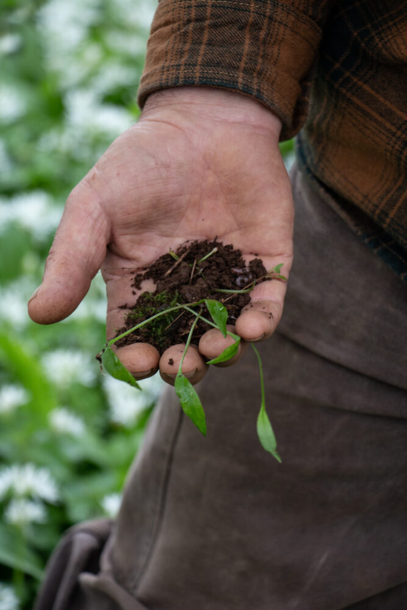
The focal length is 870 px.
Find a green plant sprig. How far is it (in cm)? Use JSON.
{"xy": [182, 380], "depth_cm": 40.8}
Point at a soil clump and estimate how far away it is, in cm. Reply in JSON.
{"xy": [189, 288], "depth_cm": 46.2}
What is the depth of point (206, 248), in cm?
47.6
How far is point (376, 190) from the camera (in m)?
0.441
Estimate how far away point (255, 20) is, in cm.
44.6
